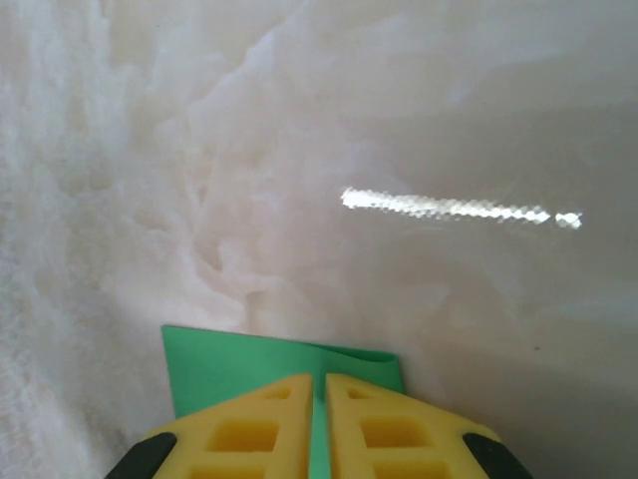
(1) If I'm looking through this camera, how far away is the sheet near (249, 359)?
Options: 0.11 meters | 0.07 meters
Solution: 0.11 meters
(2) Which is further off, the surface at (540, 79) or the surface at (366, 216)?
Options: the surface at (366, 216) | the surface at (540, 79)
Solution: the surface at (366, 216)
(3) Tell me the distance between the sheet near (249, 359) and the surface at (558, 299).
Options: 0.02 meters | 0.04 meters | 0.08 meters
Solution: 0.08 meters
